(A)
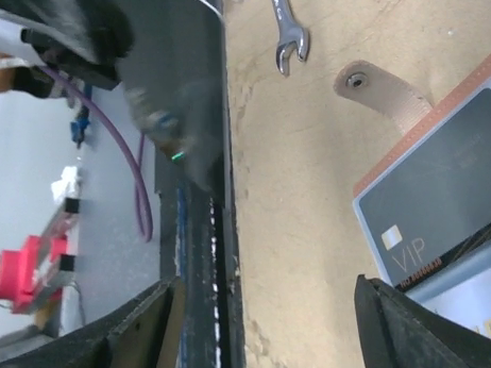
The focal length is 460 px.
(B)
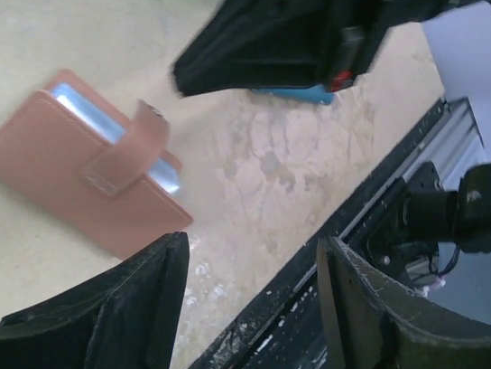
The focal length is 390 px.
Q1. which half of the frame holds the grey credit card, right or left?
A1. left

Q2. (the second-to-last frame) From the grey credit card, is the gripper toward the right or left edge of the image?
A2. left

